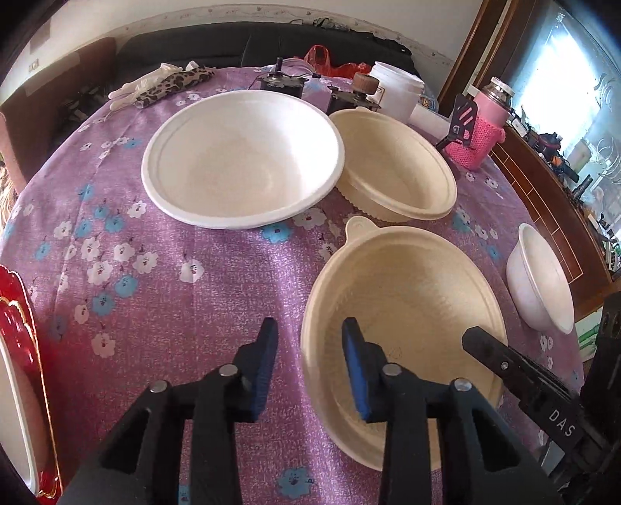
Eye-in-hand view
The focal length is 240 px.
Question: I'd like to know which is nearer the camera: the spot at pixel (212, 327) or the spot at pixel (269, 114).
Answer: The spot at pixel (212, 327)

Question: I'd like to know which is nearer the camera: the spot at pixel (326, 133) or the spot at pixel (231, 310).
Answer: The spot at pixel (231, 310)

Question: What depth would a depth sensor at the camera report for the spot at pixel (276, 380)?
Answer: 12.7 cm

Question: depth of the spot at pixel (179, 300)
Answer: 13.8 cm

